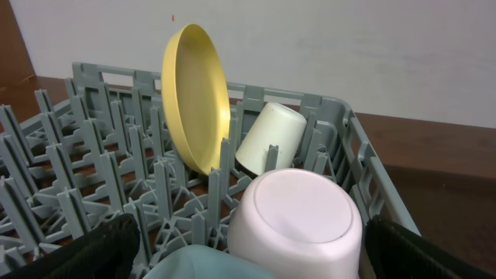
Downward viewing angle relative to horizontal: 32°
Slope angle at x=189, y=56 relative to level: 84°
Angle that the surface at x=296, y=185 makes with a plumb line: 89°
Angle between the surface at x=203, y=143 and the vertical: 33°
